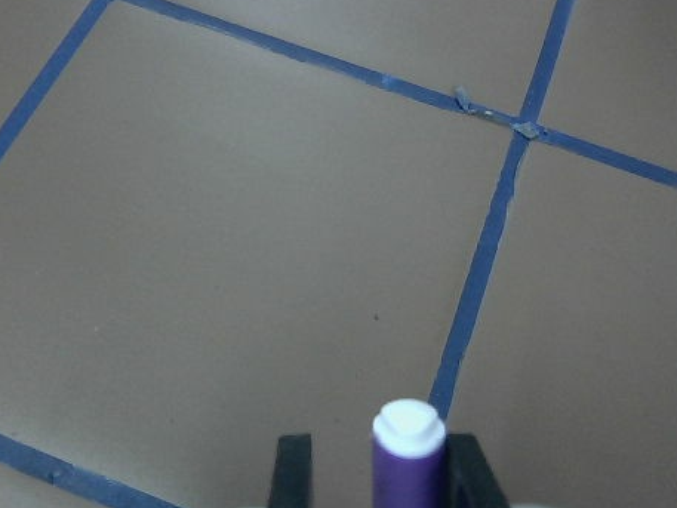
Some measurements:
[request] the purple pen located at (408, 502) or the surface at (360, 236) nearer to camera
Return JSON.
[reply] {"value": "purple pen located at (408, 502)"}
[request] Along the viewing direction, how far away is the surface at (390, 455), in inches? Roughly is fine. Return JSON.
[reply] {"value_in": 6}
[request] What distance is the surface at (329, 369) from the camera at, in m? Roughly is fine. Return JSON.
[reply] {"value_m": 0.31}
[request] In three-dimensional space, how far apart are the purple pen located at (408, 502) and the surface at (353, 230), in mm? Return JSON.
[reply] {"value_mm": 199}
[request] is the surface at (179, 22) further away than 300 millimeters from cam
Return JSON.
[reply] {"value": true}
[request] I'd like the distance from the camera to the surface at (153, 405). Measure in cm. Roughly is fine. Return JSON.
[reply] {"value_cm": 30}
